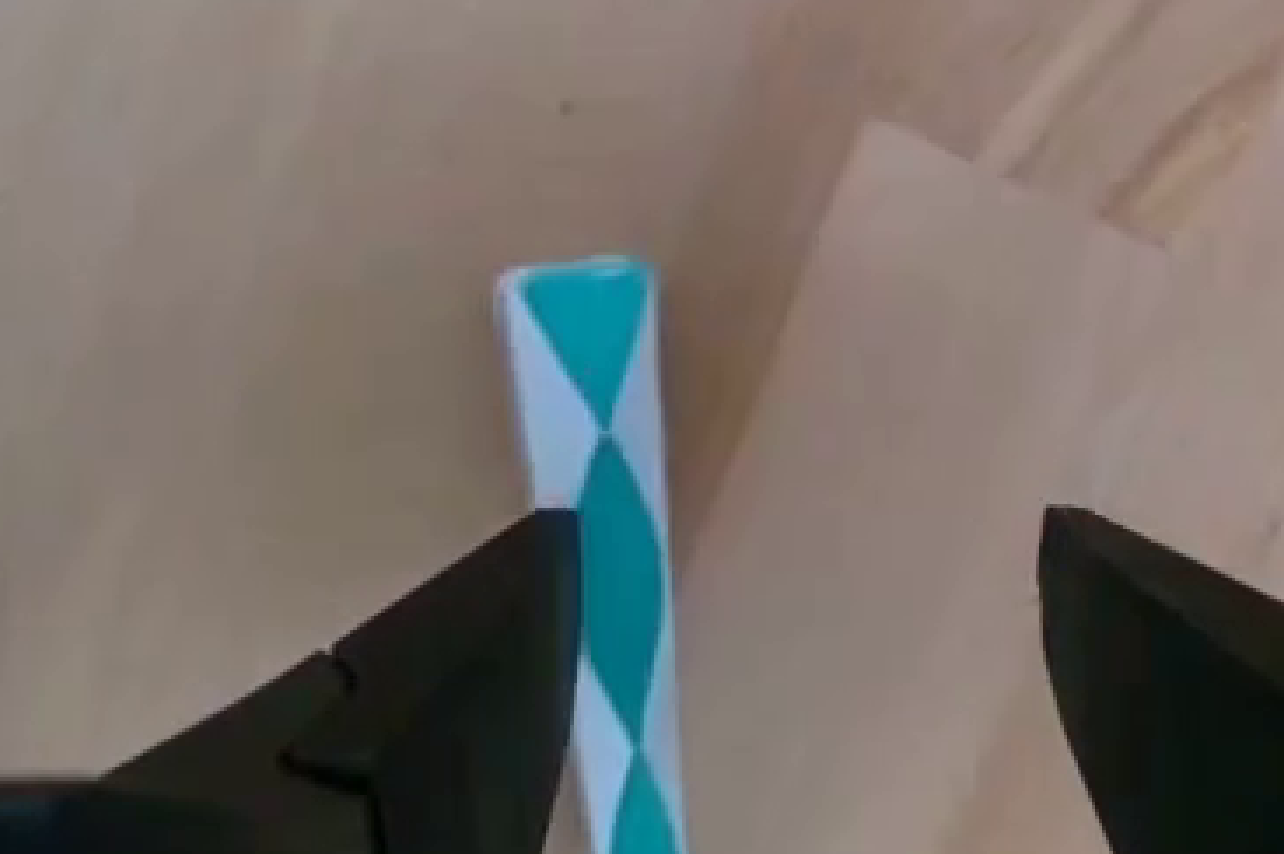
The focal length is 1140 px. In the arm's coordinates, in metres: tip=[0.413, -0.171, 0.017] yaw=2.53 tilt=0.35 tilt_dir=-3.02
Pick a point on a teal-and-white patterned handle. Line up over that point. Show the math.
Teal-and-white patterned handle: pixel (593, 463)
Where the gripper would land: (754, 516)
Offset right in the picture ≈ -0.020 m
Offset up in the picture ≈ 0.009 m
Picture right, in the arm's axes = (cos(yaw), sin(yaw)) = (cos(2.53), sin(2.53)) = (-0.819, 0.574)
Picture up, in the arm's axes = (-sin(yaw), cos(yaw)) = (-0.574, -0.819)
Move = offset right × picture right + offset up × picture up = -0.020 × (-0.819, 0.574) + 0.009 × (-0.574, -0.819) = (0.011, -0.019) m
Target = tip + move = (0.413, -0.171) + (0.011, -0.019) = (0.424, -0.190) m
Length of the move = √(0.011² + (-0.019)²) = 0.022 m
Lined up before the move (within 0.02 m)? 0.022 ≥ 0.02, so no
